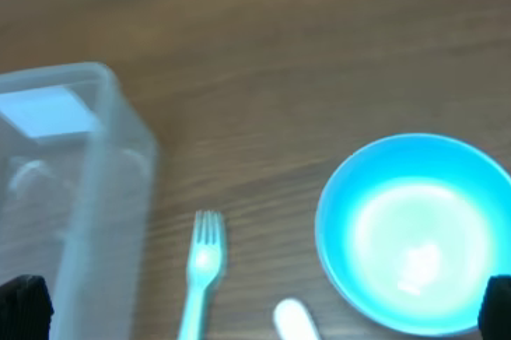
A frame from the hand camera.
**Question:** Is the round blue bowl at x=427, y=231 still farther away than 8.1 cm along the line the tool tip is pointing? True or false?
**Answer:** true

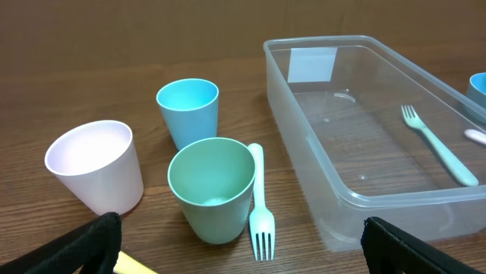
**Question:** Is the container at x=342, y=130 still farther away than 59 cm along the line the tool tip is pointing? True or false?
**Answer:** false

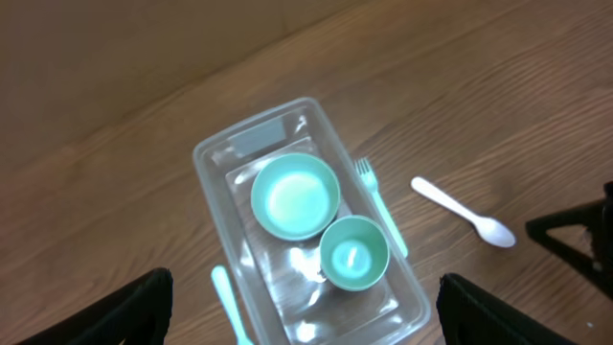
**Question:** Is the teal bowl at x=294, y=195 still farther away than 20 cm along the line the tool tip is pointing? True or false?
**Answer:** true

